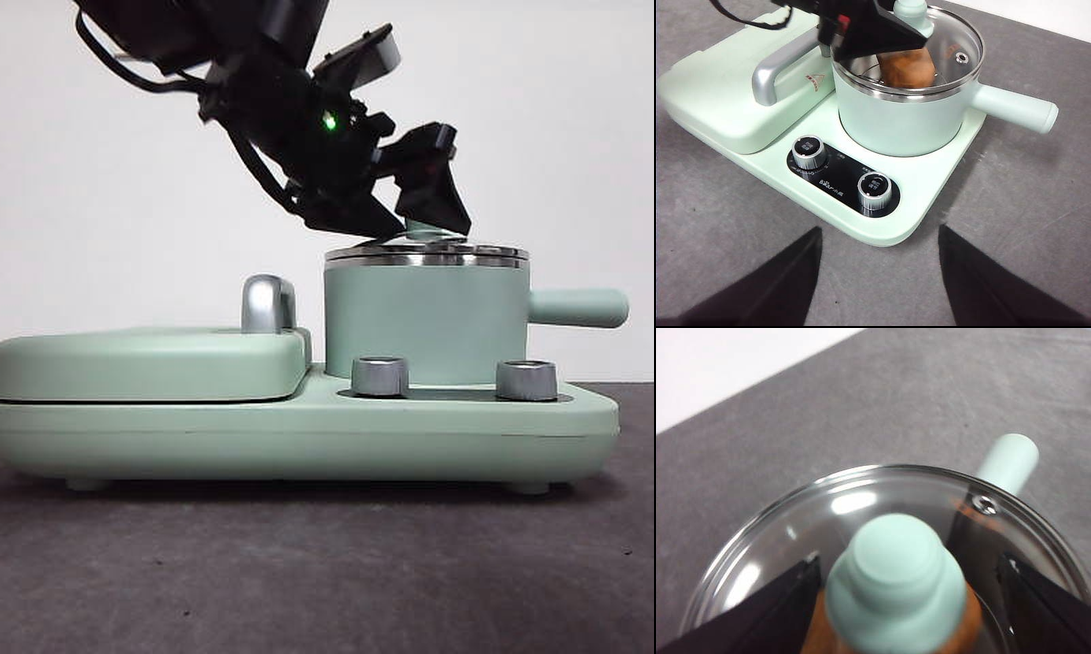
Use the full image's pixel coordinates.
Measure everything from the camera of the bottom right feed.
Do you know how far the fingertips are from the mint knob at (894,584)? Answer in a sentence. The straight-line distance between the gripper tips and the mint knob at (894,584) is 2.0 cm.
